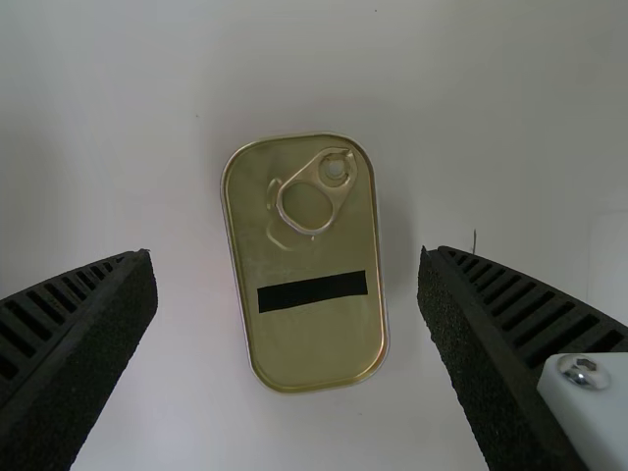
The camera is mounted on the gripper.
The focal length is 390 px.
Prompt: Locate a tin with one point. Not visible? Then just say "not visible".
Response: (308, 344)

